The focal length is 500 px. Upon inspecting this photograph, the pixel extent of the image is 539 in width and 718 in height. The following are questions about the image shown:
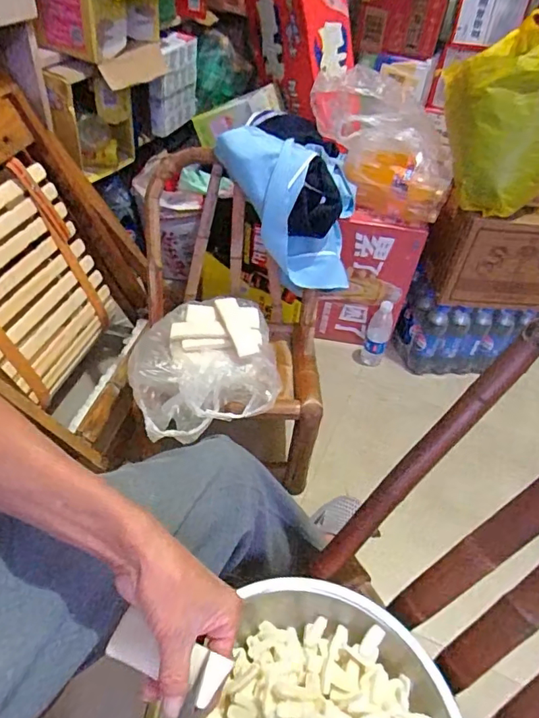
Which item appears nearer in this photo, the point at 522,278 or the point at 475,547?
the point at 475,547

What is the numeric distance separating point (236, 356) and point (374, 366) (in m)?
0.615

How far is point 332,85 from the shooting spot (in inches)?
48.26

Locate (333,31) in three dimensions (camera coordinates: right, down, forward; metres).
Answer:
(0.163, -0.830, 1.262)

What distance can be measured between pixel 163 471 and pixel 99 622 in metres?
0.155

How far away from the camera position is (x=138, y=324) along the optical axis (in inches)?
49.30

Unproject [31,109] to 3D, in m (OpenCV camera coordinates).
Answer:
(-0.474, -0.496, 0.989)

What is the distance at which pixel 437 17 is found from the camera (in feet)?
4.237

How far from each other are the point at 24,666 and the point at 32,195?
0.884 metres

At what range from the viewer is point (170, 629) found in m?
0.384

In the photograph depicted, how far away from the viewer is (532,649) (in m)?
0.526

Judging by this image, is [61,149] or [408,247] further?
[408,247]

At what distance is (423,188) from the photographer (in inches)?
45.07

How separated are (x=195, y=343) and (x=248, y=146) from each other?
372 mm

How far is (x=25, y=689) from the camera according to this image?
0.407 m

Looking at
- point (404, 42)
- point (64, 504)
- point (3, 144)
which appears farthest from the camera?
point (404, 42)

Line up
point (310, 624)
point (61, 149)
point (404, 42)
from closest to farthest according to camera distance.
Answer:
point (310, 624)
point (61, 149)
point (404, 42)

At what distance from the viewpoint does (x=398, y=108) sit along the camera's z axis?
46.77 inches

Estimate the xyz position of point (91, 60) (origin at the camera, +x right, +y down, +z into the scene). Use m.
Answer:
(-0.376, -0.631, 1.052)

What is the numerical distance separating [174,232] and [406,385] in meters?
0.795

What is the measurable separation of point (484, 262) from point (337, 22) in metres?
0.704

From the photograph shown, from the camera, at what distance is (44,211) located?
1038 mm
